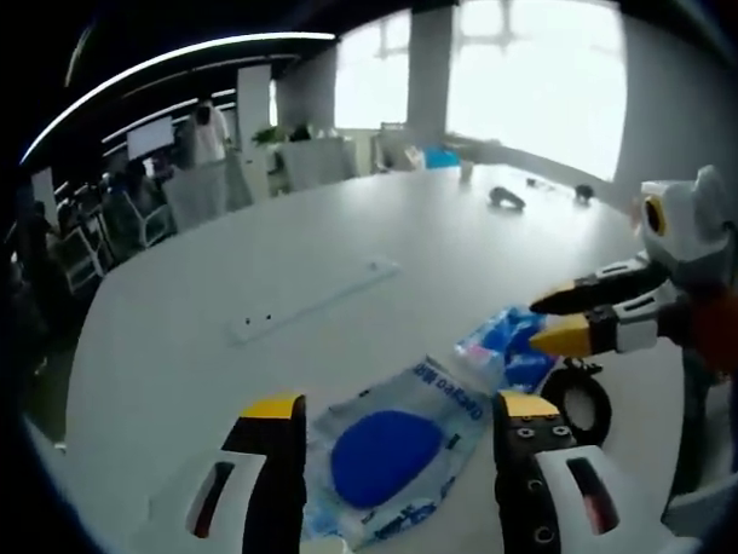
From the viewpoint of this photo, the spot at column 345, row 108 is 3.39 metres away.
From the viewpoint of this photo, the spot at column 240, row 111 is 3.77 metres away.
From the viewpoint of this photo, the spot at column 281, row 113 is 4.68 metres away.
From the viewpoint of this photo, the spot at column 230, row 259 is 0.50 metres away.
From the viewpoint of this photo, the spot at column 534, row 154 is 1.67 metres away.
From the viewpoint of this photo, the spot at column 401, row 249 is 0.50 metres away.
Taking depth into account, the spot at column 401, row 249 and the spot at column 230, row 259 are 0.37 metres apart.
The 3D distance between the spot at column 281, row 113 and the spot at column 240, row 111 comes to 1.15 metres.
